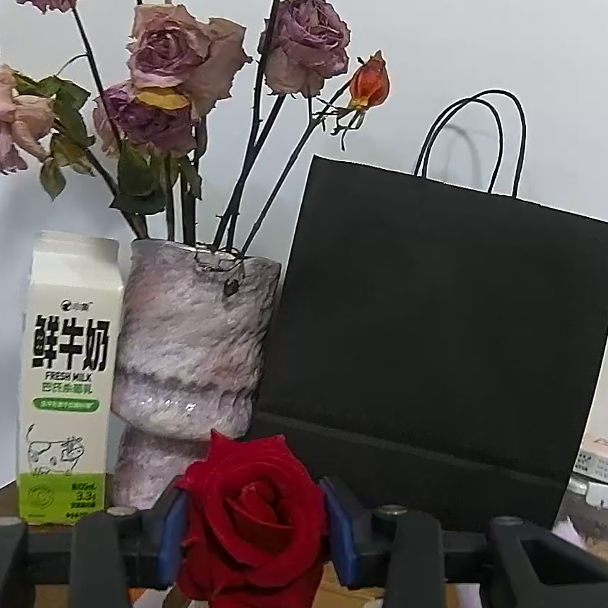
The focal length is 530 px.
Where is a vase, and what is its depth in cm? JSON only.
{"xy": [196, 306], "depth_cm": 38.5}
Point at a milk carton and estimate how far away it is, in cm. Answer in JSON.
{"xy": [75, 277], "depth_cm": 37.7}
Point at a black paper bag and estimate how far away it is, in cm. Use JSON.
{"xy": [436, 344], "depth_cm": 37.0}
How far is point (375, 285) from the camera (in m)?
0.378
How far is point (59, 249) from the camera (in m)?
0.386
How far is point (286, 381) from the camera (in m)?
0.398
